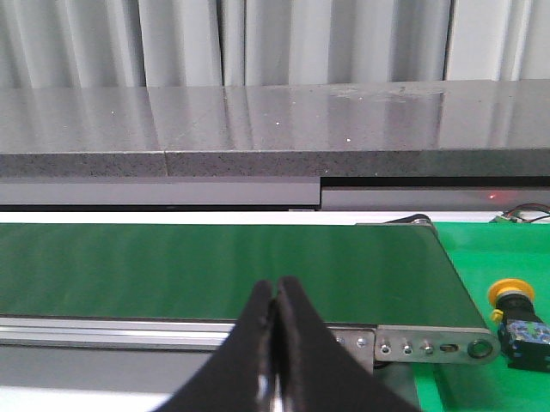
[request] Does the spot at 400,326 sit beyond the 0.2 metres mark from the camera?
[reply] yep
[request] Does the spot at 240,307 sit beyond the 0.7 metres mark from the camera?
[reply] nope
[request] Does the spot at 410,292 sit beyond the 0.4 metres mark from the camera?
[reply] nope
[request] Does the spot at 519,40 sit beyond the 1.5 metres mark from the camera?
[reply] nope
